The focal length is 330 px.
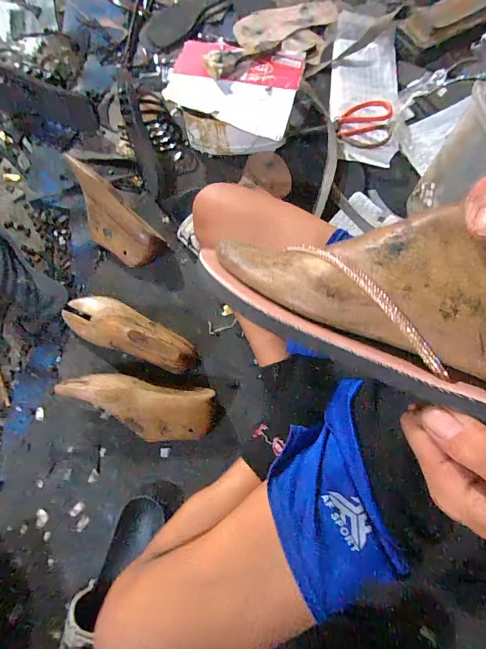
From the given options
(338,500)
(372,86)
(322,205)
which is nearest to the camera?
(338,500)

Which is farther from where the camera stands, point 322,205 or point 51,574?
point 322,205

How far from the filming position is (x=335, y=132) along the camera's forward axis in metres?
0.637

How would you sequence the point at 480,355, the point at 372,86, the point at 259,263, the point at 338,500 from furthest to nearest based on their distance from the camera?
the point at 372,86, the point at 338,500, the point at 259,263, the point at 480,355

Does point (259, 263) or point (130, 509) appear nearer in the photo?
point (259, 263)

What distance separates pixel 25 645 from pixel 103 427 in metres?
0.258

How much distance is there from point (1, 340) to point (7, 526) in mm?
284

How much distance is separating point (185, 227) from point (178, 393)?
0.905 ft

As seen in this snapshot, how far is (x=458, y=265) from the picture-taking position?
18.5 cm

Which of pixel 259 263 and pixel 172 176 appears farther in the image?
pixel 172 176

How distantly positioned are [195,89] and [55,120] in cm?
28.9

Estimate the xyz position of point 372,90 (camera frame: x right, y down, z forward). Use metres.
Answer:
(0.261, -0.471, 0.671)

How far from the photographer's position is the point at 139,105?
24.70 inches

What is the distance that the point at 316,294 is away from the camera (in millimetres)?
194

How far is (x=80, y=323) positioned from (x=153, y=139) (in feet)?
1.230

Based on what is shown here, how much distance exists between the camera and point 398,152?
653mm

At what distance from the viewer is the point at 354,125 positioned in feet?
2.082

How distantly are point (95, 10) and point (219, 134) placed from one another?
45.8 centimetres

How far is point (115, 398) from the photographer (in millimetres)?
473

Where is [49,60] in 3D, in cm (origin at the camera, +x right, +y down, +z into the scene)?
(-40.0, -54.3, 68.5)

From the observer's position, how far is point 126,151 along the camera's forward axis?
0.623 meters

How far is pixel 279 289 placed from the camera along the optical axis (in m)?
0.200

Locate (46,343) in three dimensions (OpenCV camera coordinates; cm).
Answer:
(-33.1, 3.1, 56.1)
